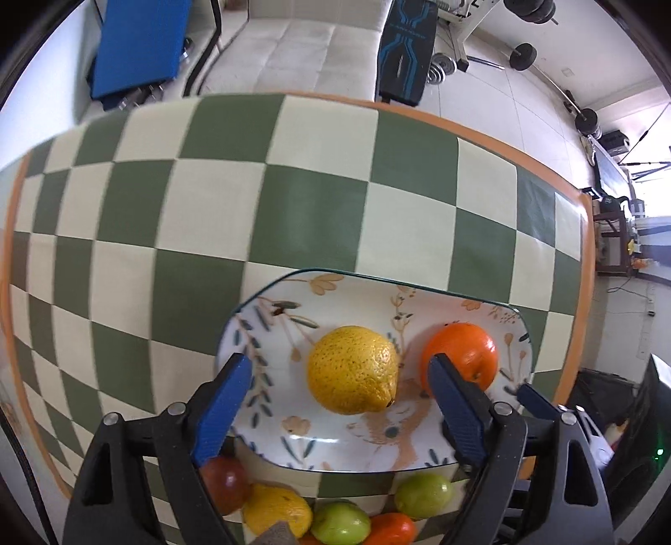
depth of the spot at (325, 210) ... 18.1 cm
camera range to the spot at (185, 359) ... 17.2 cm
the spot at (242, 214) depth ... 17.3 cm
